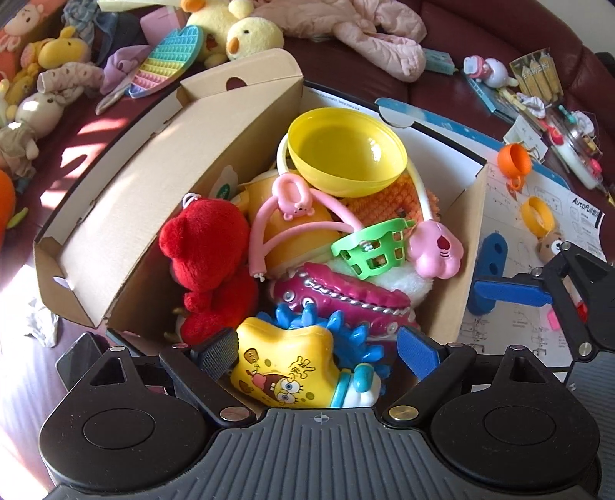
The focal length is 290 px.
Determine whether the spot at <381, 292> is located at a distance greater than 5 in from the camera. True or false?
True

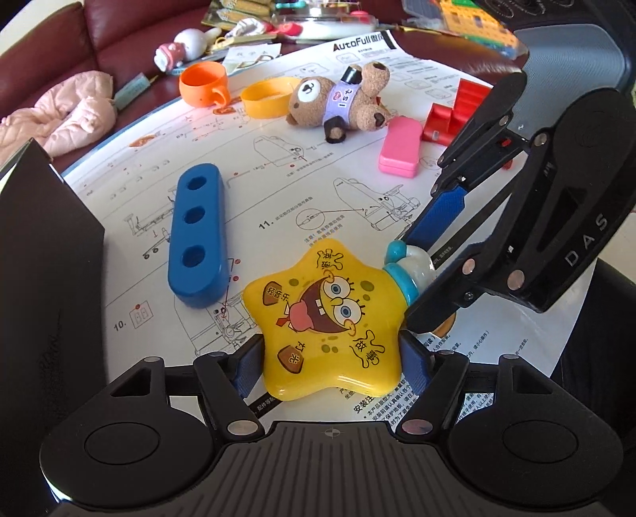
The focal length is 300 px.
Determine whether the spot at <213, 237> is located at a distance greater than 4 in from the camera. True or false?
True

